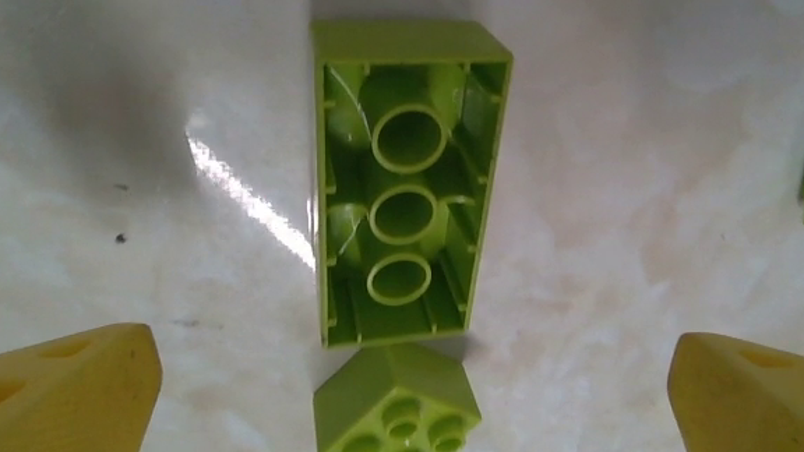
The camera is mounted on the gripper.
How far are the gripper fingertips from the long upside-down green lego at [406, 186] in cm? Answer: approximately 2.9 cm
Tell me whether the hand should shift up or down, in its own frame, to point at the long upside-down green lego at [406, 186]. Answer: up
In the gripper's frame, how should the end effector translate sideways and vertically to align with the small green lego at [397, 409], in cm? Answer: 0.4 cm to the left and 4.2 cm down
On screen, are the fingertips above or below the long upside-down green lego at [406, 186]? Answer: below
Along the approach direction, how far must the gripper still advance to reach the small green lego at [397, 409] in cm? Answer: approximately 2.4 cm
